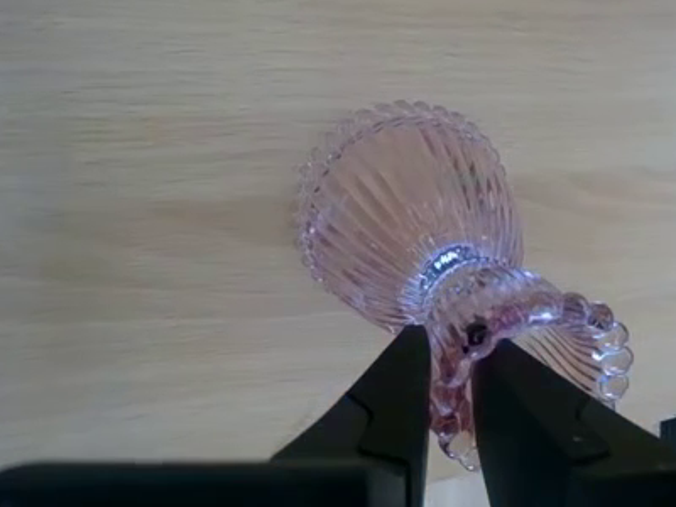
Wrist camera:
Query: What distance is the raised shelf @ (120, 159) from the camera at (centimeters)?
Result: Around 16.3 centimeters.
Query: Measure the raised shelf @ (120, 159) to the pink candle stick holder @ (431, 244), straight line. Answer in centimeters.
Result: Around 9.3 centimeters.
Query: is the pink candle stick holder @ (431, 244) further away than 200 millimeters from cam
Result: No.
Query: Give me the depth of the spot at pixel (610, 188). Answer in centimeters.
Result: Roughly 20.5 centimeters.
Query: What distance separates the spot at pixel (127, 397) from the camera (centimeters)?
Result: Estimated at 17.8 centimeters.
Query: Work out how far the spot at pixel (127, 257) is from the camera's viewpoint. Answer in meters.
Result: Around 0.169 meters.
